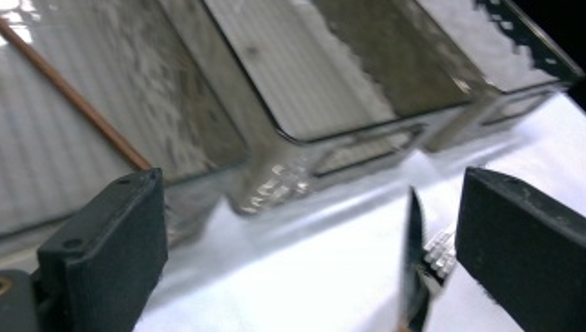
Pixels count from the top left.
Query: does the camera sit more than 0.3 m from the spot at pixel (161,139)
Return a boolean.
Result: False
